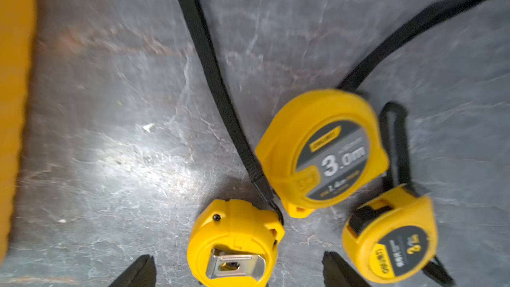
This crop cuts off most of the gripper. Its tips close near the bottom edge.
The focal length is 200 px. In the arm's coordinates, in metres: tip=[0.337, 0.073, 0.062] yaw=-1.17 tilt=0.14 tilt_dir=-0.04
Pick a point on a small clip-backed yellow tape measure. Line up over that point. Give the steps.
Small clip-backed yellow tape measure: pixel (234, 250)
Going straight down, the gripper lands at: (235, 231)
Gap right in the picture ≈ -0.002 m
Gap up in the picture ≈ -0.012 m
Picture right, in the arm's axes = (cos(yaw), sin(yaw)) = (cos(-1.17), sin(-1.17)) = (0.390, -0.921)
Picture up, in the arm's axes = (-sin(yaw), cos(yaw)) = (0.921, 0.390)
Move = gap right × picture right + gap up × picture up = -0.002 × (0.390, -0.921) + (-0.012) × (0.921, 0.390) = (-0.012, -0.003) m
New position = tip + move = (0.337, 0.073) + (-0.012, -0.003) = (0.325, 0.070) m
Length of the move = √((-0.012)² + (-0.003)²) = 0.012 m
Lined up to begin with (within 0.02 m)? 0.012 < 0.02, so yes
